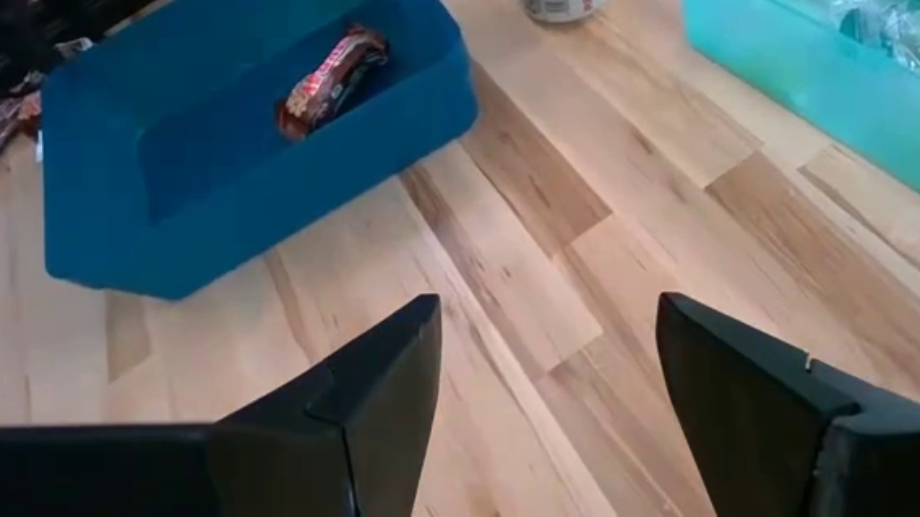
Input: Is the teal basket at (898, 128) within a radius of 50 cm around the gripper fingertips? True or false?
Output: true
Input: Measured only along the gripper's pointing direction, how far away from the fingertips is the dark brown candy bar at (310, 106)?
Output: Approx. 9.9 in.
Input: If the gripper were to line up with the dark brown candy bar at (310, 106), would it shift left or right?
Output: My answer: left.
